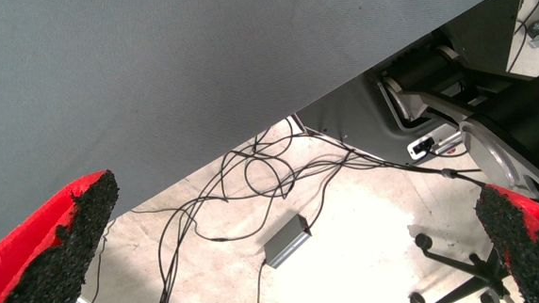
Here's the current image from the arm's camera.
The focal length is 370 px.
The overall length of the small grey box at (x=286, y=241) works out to 0.25 m.
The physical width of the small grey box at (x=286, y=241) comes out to 0.10 m.
